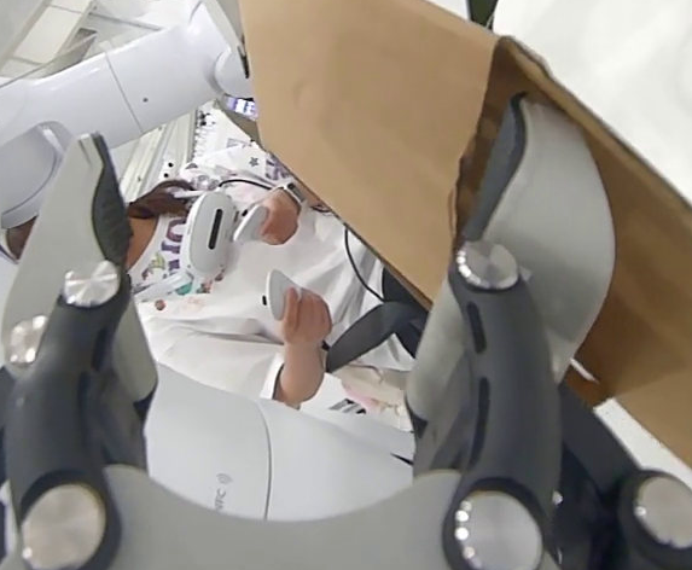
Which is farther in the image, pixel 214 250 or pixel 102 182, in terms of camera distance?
pixel 214 250

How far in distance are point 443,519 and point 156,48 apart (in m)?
0.519

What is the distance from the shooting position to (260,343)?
38.62 inches

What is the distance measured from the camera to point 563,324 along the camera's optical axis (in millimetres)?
91

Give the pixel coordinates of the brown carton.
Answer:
(370, 89)

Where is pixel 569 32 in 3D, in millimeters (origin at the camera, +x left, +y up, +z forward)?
(-179, 198, 434)

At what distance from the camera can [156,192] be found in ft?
3.475

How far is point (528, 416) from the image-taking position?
76 millimetres

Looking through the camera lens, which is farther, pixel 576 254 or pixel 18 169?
pixel 18 169

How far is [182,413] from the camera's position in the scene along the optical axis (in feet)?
1.629

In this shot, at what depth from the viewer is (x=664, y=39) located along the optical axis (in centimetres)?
32.4

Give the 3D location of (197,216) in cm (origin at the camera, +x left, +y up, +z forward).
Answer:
(26.5, 11.6, 99.1)

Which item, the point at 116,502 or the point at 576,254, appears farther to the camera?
the point at 576,254

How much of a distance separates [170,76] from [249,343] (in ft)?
1.844

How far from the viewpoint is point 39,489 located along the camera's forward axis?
2.66 inches

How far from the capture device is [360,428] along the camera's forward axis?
0.602 m

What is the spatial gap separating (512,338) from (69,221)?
7.3 cm

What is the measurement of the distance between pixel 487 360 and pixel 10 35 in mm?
6513
